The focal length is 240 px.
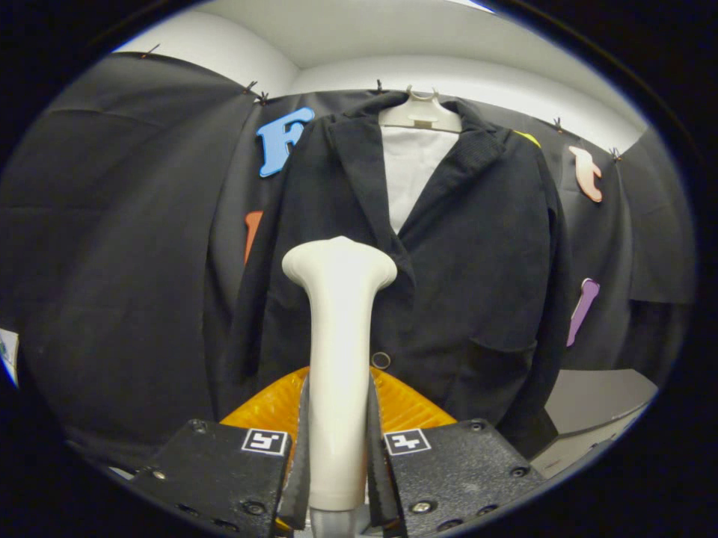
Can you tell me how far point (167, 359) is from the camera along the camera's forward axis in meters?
0.604

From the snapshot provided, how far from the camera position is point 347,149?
10.75 inches

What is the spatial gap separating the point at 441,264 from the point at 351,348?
0.166 meters

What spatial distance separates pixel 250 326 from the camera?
30.2cm

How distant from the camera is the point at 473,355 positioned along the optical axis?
22.5cm

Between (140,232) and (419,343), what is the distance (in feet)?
2.573

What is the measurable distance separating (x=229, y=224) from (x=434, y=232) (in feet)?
2.501

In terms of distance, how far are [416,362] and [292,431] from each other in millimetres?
196

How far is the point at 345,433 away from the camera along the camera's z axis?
8.5 cm

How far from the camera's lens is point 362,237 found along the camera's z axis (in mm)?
266

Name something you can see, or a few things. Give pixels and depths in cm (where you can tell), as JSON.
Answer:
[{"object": "dark jacket", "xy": [478, 254], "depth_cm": 24.2}, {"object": "white hanger", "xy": [419, 113]}, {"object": "button", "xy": [381, 360], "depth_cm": 23.8}, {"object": "garment steamer", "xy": [337, 329], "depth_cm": 12.6}, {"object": "pale tabletop", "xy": [594, 396]}]

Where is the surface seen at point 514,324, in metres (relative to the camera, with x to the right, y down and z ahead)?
(0.175, 0.070, 0.221)

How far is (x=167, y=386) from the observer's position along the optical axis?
0.585 metres

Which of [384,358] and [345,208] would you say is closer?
[384,358]

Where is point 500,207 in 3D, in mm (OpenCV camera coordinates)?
(172, -85, 244)

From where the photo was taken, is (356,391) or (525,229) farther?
(525,229)

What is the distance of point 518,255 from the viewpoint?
233 mm

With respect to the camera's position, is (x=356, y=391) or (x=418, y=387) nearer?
(x=356, y=391)
